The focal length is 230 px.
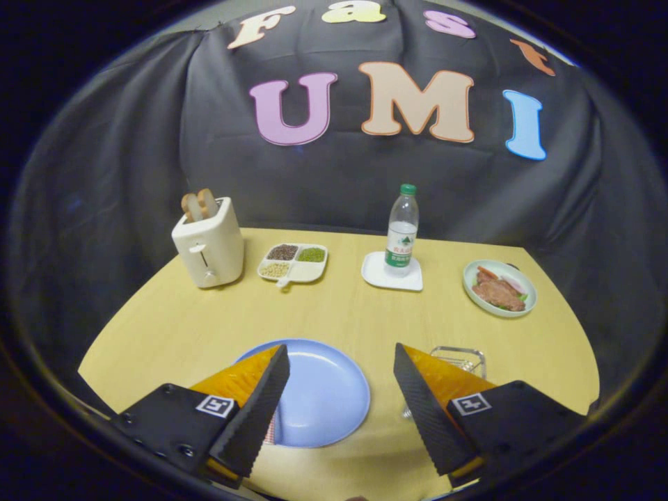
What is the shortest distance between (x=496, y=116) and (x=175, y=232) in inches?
36.32

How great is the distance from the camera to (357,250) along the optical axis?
0.620m

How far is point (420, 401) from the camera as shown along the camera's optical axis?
0.078 m

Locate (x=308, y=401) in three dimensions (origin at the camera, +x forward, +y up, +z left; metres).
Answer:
(0.251, -0.240, 0.040)

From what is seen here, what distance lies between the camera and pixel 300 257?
572 mm

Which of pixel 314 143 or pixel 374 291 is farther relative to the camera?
pixel 314 143

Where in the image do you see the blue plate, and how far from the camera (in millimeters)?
(325,393), 262 millimeters

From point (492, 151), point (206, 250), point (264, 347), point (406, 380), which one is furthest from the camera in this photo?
point (492, 151)

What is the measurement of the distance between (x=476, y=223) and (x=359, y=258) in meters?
0.419

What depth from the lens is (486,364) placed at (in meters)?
0.278

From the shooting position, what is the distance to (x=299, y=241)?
67.7cm

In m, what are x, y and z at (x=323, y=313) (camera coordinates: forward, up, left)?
(0.425, -0.139, 0.022)

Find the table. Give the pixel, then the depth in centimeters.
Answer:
(342,306), 44.0 centimeters

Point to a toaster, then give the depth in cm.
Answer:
(209, 245), 42.4 cm

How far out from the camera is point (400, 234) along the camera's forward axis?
453 mm

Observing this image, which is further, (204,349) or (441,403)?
(204,349)

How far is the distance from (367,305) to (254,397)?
0.383 meters

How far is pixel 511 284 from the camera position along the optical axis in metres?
0.407

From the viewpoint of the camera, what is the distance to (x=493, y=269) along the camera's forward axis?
487 mm

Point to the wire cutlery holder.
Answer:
(459, 360)

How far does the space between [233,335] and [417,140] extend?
27.92 inches
